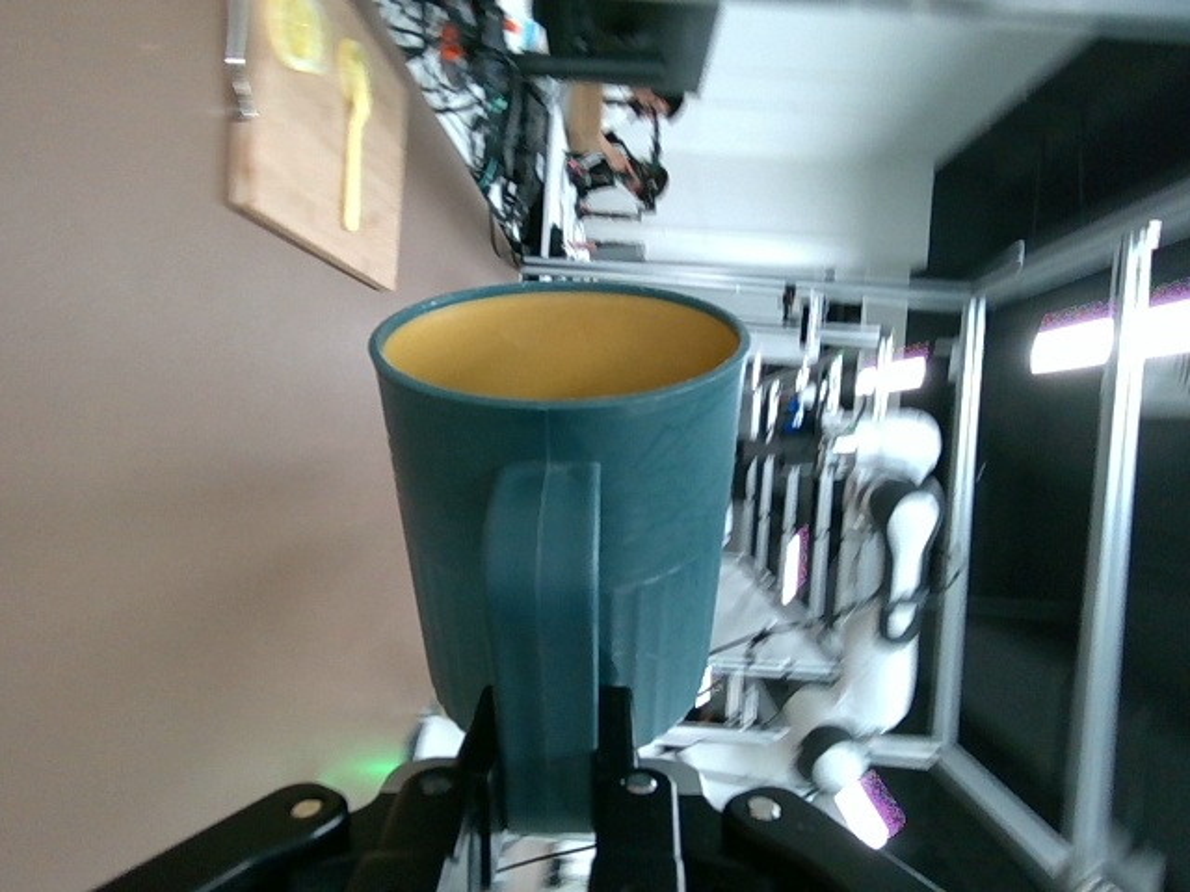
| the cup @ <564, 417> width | 6 cm. |
